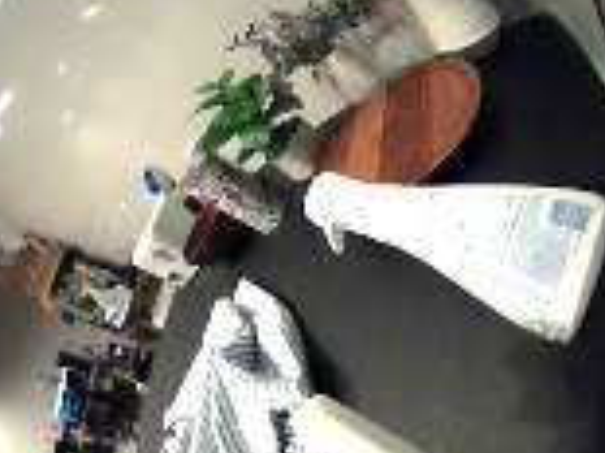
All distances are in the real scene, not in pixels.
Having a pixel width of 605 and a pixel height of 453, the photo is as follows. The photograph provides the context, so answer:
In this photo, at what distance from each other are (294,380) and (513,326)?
203 mm

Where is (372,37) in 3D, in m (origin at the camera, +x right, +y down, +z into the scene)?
(0.111, -0.336, 0.473)

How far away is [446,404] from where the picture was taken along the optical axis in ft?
0.592

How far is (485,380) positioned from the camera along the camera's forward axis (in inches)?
6.63

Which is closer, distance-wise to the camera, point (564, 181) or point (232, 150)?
point (564, 181)

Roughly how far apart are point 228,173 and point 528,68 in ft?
1.552

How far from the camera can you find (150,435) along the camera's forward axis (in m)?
0.638

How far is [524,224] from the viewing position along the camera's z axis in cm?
15.1

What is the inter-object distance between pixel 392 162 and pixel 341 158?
10.7cm

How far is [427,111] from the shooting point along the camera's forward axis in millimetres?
336

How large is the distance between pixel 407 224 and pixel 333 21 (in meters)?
0.354

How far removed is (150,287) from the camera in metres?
1.579

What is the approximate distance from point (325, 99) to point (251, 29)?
0.685 ft

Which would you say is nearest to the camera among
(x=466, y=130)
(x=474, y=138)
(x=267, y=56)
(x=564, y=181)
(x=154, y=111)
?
(x=564, y=181)

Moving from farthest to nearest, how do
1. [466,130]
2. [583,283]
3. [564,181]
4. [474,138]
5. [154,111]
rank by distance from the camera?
[154,111] → [474,138] → [466,130] → [564,181] → [583,283]

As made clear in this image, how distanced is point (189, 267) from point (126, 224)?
38.38 inches

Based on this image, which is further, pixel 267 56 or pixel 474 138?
pixel 267 56

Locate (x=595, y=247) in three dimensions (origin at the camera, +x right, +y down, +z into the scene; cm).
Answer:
(16.1, 0.3, 11.8)

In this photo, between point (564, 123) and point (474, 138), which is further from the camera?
point (474, 138)

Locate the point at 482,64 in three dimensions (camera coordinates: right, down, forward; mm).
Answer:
(243, -245, 358)

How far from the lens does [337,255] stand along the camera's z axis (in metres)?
0.383

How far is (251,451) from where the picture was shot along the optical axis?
271mm

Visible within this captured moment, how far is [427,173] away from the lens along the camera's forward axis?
0.902ft
